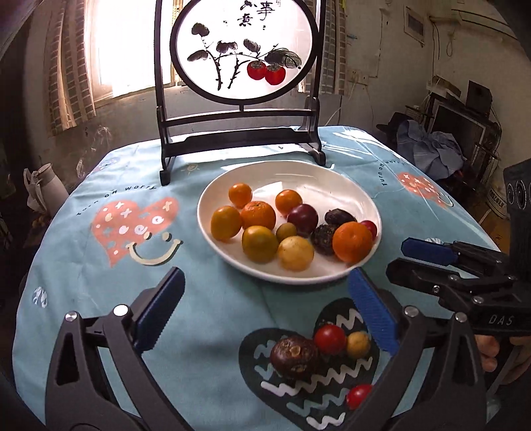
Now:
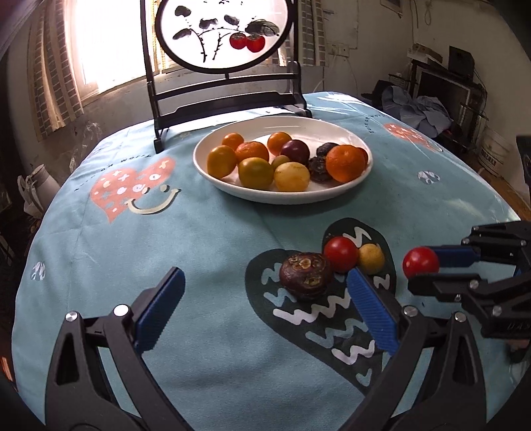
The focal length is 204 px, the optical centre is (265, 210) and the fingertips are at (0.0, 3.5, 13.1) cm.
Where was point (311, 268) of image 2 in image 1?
[300, 357]
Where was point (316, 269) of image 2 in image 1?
[304, 357]
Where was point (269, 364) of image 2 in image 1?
[253, 424]
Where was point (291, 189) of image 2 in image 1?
[293, 267]
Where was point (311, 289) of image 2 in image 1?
[296, 373]
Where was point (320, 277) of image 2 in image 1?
[306, 366]
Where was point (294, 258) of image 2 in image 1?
[286, 343]
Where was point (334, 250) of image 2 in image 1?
[324, 338]
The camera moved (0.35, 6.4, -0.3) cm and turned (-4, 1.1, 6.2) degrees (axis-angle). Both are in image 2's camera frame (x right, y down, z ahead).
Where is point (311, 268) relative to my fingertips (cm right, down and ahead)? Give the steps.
Same point in image 1: (300, 357)
Lens distortion: too large to triangulate
Depth ≈ 14.7 cm
Right of the camera ≈ 3.5 cm
Down from the camera ≈ 4.4 cm
From the fingertips = (right, down, depth) - fingertips = (3.5, 4.4, 14.7) - (0.0, 3.5, 13.1) = (3.5, 0.9, 1.6) cm
Is that point where the fingertips would close? maybe
